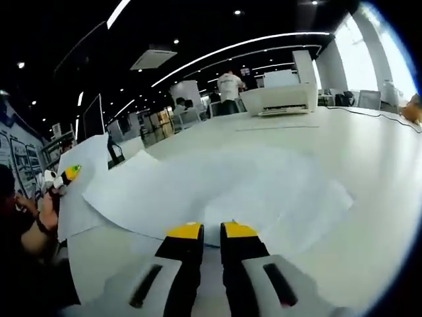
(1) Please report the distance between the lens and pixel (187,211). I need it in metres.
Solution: 0.157
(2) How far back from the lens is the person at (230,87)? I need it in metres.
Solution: 2.247
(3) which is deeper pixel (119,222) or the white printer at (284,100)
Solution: white printer at (284,100)
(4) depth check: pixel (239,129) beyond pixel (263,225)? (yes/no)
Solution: Yes.
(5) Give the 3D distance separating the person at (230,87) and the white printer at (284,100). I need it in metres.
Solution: 1.931
